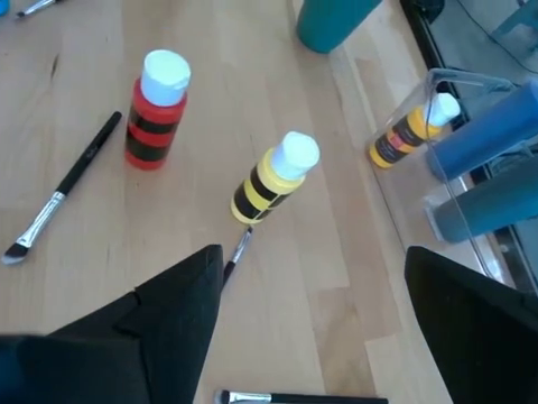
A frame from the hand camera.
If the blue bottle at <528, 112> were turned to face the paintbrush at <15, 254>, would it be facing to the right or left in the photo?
left
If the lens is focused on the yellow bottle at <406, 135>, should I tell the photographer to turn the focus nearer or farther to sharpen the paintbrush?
nearer
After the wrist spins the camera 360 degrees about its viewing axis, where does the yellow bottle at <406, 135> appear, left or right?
right
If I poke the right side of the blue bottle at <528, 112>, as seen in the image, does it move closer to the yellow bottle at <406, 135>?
yes
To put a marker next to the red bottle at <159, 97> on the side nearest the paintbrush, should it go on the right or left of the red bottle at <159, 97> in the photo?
left
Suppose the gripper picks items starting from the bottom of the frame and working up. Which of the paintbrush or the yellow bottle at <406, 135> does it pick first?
the paintbrush
